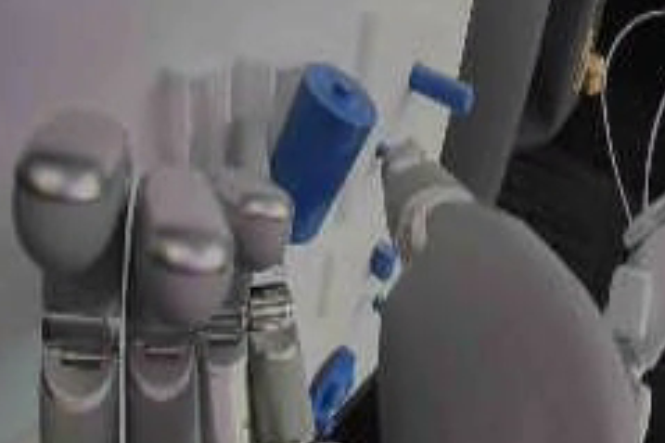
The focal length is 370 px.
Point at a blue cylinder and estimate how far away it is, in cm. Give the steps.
Location: (329, 121)
Edges: (280, 137), (350, 172)
Apparent size = sqrt((350 - 280)**2 + (172 - 137)**2) = 78 px
Actual size ~ 3.1 cm
Depth = focal length * actual size / apparent size = 370 * 3.1 / 78 = 14.7 cm
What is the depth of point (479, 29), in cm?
31.6
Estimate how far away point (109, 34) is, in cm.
10.0
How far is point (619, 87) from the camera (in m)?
2.012
